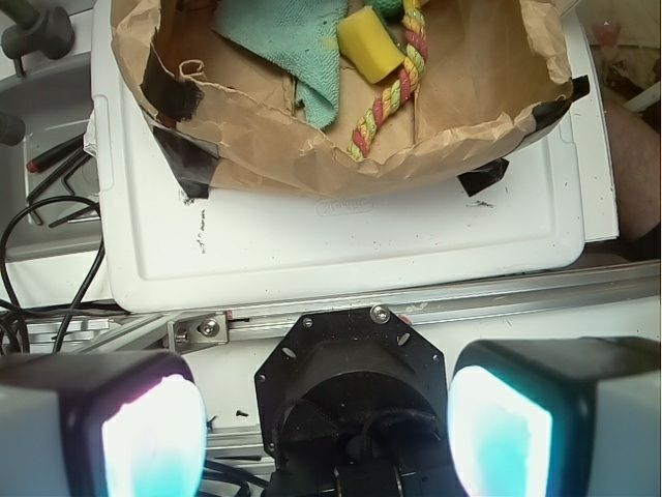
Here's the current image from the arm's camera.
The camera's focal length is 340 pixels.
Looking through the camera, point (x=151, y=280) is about 29.3cm away.
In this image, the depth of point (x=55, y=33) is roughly 28.7cm.
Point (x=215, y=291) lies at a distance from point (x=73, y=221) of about 22.2cm.
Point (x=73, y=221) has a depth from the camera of 37.7cm.
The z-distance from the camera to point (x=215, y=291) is 29.1cm.
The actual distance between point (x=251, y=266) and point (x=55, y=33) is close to 28.8cm.
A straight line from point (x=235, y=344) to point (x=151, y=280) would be 9.2cm long.
